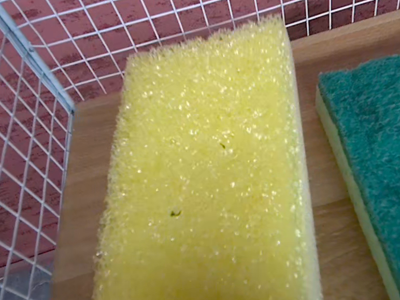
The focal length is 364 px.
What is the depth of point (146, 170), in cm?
12.2
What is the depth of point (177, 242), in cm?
10.8
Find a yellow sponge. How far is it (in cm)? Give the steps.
Position in the image: (204, 195)
Endpoints: (104, 210), (311, 208)
Span in pixels = √((311 - 104)² + (210 - 208)²) = 207 px
Actual span ≈ 6.7 cm
Depth = focal length × actual span / span in pixels = 364 × 6.7 / 207 = 11.8 cm
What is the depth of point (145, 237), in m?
0.111
